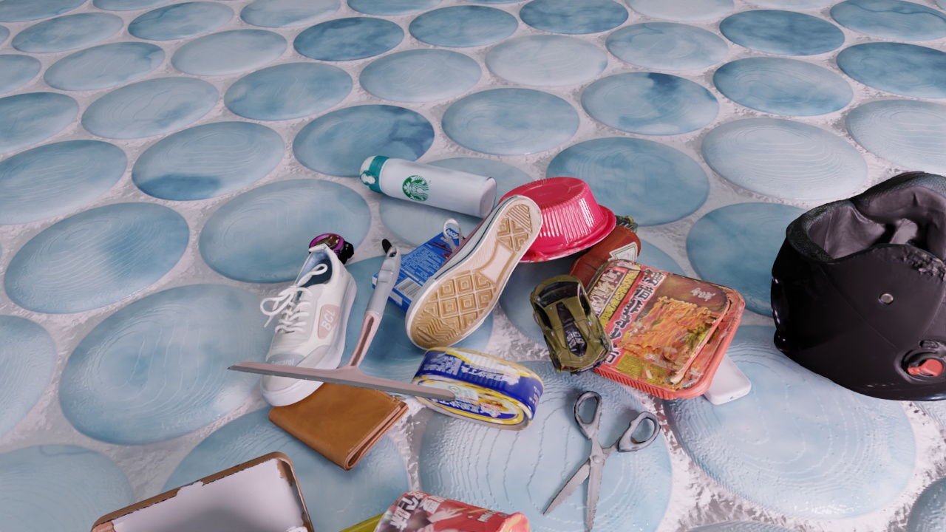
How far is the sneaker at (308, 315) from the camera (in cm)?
84.9
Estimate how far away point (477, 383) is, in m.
0.752
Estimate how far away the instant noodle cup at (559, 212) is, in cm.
98.7
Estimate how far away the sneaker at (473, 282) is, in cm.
89.5
